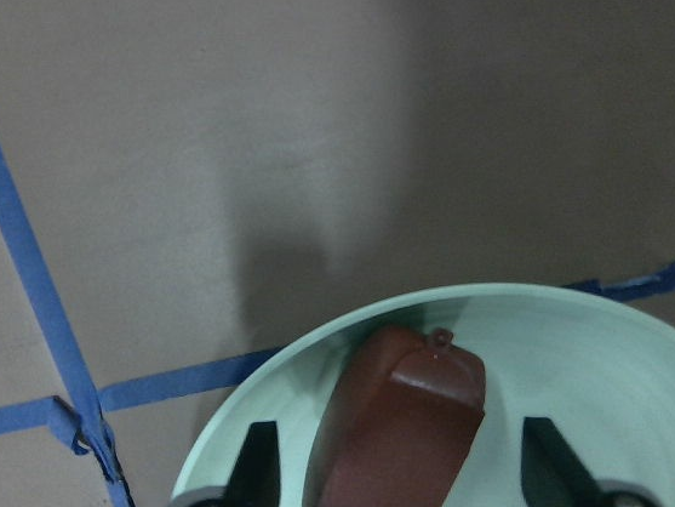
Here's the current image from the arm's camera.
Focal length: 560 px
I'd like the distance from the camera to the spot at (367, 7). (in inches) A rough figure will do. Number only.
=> 6
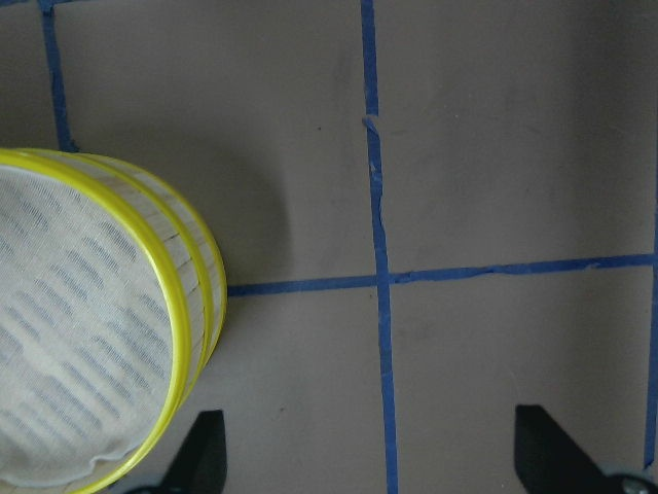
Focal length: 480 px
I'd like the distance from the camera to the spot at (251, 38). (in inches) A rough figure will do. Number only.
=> 14
